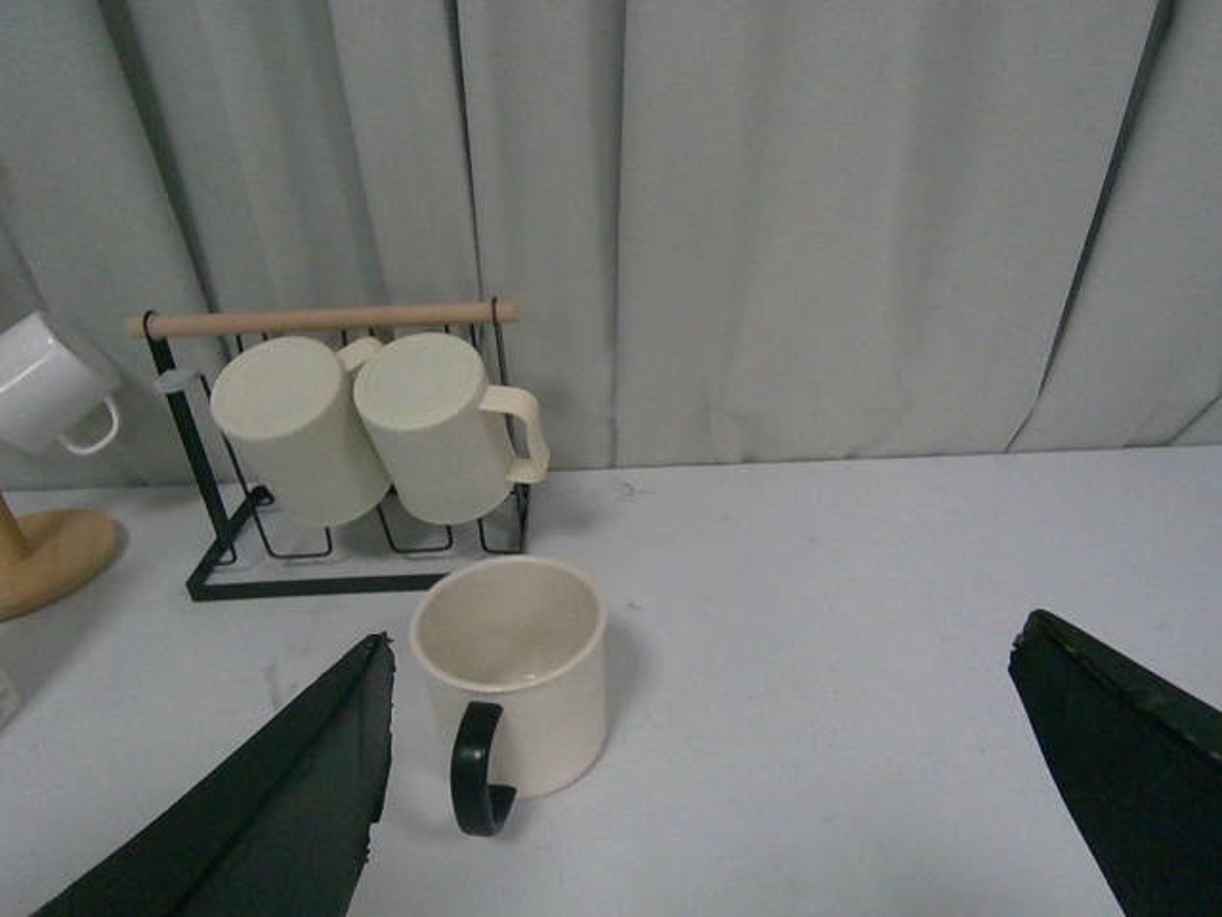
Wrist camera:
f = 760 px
The cup is the destination. Which way should the small white mug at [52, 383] be pushed: left or right? Answer in JSON.
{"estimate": "right"}
I'm curious, is the cup narrower than 1.6 inches? Answer in JSON.
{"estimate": false}
Relative to the small white mug, is the cup up or down in the image? Answer in JSON.
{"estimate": "down"}
